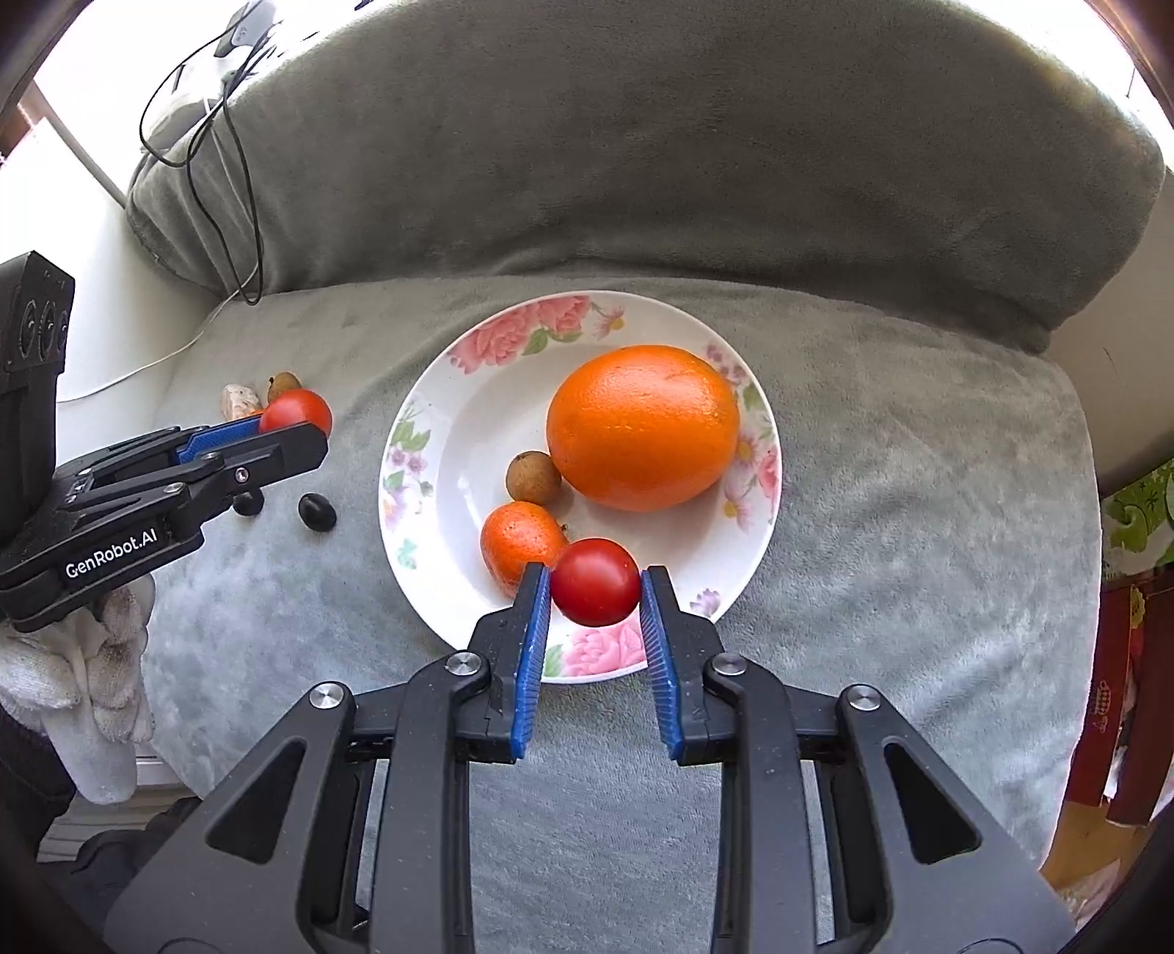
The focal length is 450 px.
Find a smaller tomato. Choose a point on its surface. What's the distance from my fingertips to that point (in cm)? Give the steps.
Where the fingertips would meet: at (592, 588), depth ≈ 12.9 cm
Smaller tomato: at (596, 582), depth ≈ 11.3 cm
Forward = object depth − fingertip depth = 11.3 − 12.9 = -1.6 cm
Right of the fingertips ≈ 0.1 cm
Down from the fingertips ≈ -0.6 cm
Straight-line distance = √(forward² + right² + down²) = √((-1.6)² + 0.1² + (-0.6)²) = 1.7 cm
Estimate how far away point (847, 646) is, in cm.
16.2
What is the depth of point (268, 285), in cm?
34.9
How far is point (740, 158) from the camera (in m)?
0.178
